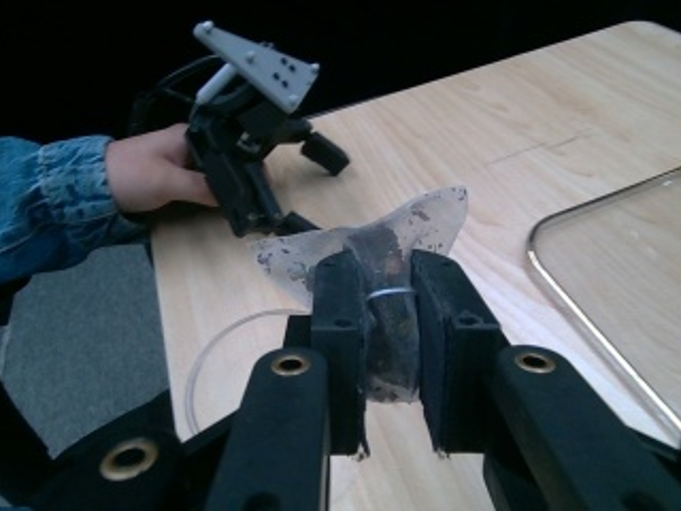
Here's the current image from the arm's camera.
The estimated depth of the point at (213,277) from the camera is 13.7 inches.
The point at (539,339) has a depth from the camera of 11.1 inches.
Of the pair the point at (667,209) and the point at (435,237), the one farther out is the point at (667,209).
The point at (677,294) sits 11.4 inches from the camera.
